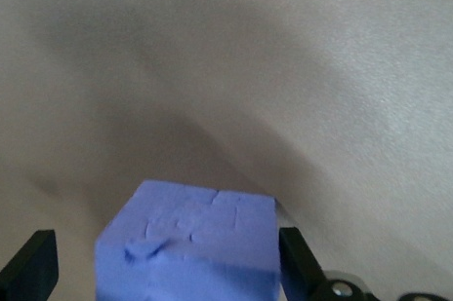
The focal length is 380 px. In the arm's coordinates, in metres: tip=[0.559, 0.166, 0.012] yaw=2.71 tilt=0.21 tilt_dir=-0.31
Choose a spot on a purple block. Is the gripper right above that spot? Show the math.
Purple block: at (191, 261)
Where the gripper would land: (168, 233)
Offset right in the picture ≈ 0.020 m
Offset up in the picture ≈ 0.018 m, ignoring height (the point only appears below the landing spot because of the viewpoint)
Picture right, in the arm's axes = (cos(yaw), sin(yaw)) = (cos(2.71), sin(2.71)) = (-0.908, 0.418)
Picture up, in the arm's axes = (-sin(yaw), cos(yaw)) = (-0.418, -0.908)
Move = offset right · picture right + offset up · picture up = 0.020 · (-0.908, 0.418) + 0.018 · (-0.418, -0.908) = (-0.026, -0.008) m
Target = tip + move = (0.559, 0.166) + (-0.026, -0.008) = (0.533, 0.158) m
Distance to move = √((-0.026)² + (-0.008)²) = 0.027 m
Lined up (within 0.02 m)? 0.027 ≥ 0.02, so no
